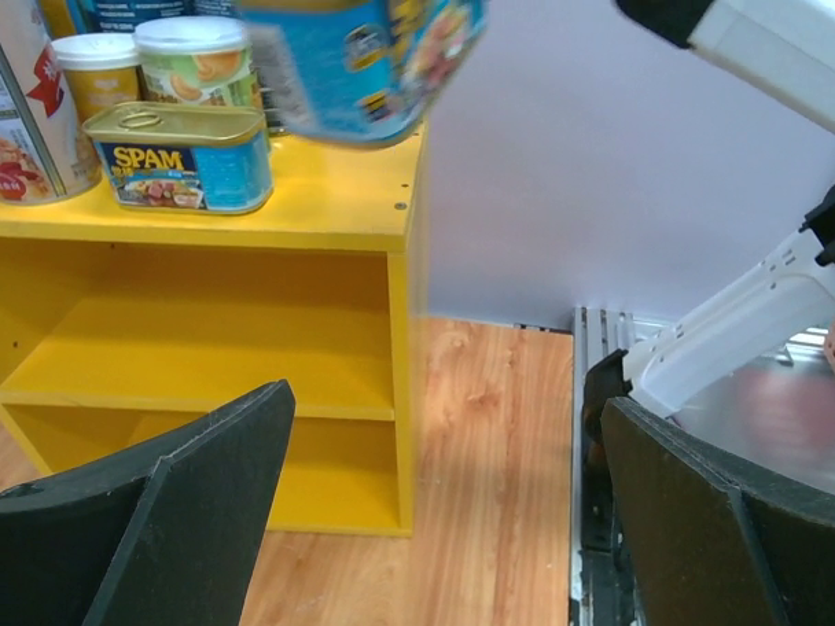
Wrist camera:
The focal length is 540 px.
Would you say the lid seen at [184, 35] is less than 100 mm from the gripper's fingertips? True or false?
false
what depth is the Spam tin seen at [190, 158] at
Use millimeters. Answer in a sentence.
Relative to the camera, the Spam tin seen at [190, 158] sits at a depth of 311 mm.
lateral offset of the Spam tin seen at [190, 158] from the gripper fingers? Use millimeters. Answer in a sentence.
Seen from the wrist camera, the Spam tin seen at [190, 158] is offset from the fingertips by 154 mm to the left.
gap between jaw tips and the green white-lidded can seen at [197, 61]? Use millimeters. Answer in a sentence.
The gap between the jaw tips and the green white-lidded can seen at [197, 61] is about 311 mm.
